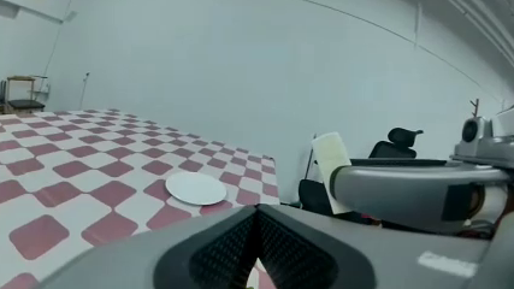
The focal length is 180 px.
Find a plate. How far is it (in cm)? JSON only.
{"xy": [196, 189], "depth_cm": 43.1}
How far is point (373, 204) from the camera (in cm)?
9.4
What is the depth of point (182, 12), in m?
1.643
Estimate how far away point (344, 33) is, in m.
1.574
